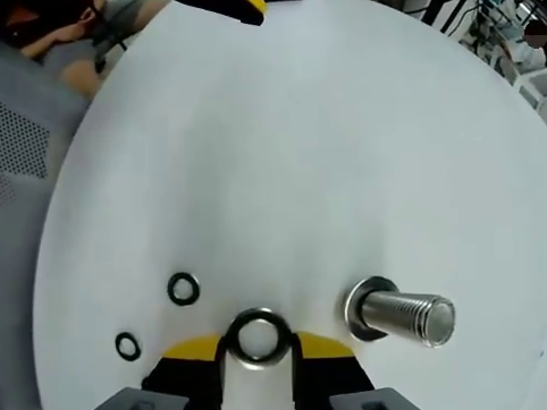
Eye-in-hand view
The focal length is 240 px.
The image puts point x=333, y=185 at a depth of 5.7 in.
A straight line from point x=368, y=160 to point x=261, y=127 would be 2.9 in long.
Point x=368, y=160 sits 6.0 in from the camera.
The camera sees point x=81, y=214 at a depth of 5.1 in.
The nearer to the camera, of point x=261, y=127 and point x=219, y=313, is point x=219, y=313.
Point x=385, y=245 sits 5.4 in from the camera.
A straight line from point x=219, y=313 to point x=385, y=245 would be 4.2 in long.
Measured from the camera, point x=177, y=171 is 5.6 in away.
